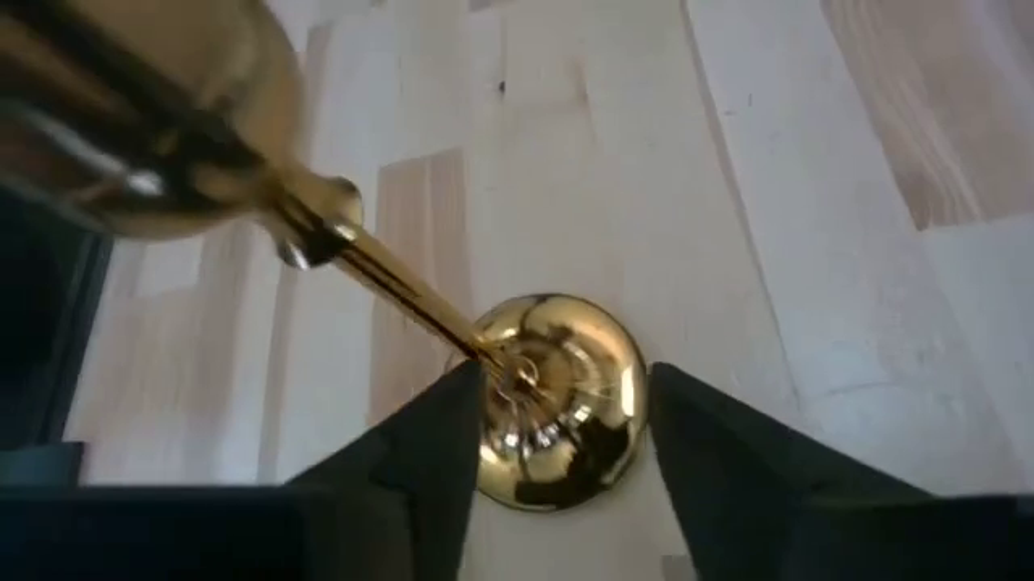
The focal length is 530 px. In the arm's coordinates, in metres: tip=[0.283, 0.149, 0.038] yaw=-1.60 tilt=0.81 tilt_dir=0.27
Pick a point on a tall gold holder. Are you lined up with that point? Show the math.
Tall gold holder: at (149, 102)
Going straight down, the gripper lands at: (599, 416)
Offset right in the image ~ -0.013 m
Offset up in the image ~ 0.002 m
Image right, in the arm's axes = (cos(yaw), sin(yaw)) = (cos(-1.60), sin(-1.60)) = (-0.029, -1.000)
Image up, in the arm's axes = (-sin(yaw), cos(yaw)) = (1.000, -0.029)
Move = offset right * image right + offset up * image up = -0.013 * (-0.029, -1.000) + 0.002 * (1.000, -0.029) = (0.002, 0.013) m
Target = tip + move = (0.283, 0.149) + (0.002, 0.013) = (0.285, 0.162) m
Length of the move = sqrt(0.002**2 + 0.013**2) = 0.013 m
Lined up (within 0.02 m)? 0.013 < 0.02, so yes
